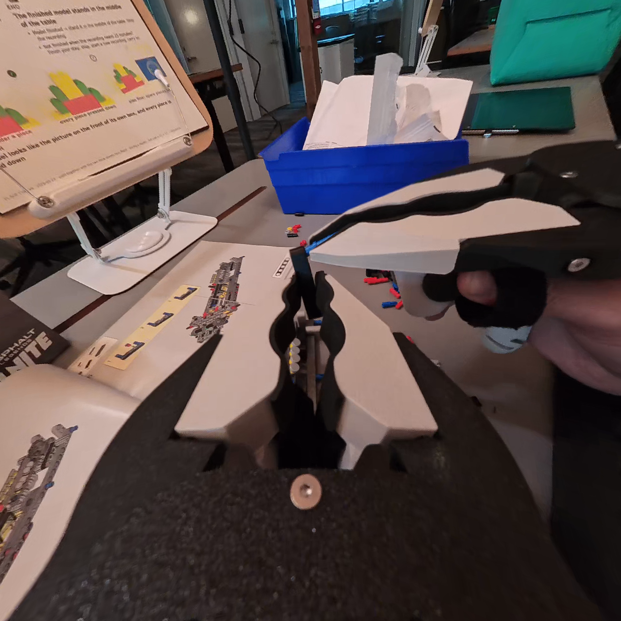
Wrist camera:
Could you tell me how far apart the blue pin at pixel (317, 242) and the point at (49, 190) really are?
approx. 33.7 cm

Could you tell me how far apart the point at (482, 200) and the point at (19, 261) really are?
approx. 251.9 cm

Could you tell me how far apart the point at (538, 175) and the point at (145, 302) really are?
approx. 39.8 cm

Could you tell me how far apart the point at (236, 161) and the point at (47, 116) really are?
approx. 318.7 cm

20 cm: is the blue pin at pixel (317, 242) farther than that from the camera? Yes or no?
no

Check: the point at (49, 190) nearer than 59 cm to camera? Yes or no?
yes

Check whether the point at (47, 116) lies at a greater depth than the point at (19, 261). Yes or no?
no

